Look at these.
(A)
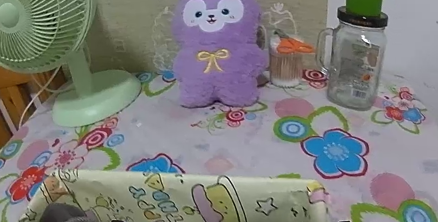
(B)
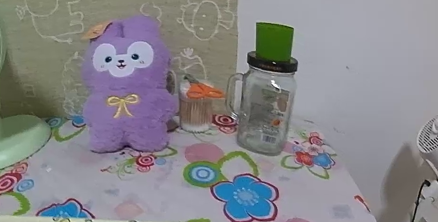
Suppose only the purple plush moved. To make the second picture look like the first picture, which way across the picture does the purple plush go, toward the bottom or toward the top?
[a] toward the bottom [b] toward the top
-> [b] toward the top
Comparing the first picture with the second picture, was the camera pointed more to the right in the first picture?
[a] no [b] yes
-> [a] no
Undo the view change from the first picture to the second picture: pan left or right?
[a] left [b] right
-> [a] left
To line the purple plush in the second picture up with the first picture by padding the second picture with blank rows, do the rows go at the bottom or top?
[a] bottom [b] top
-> [a] bottom
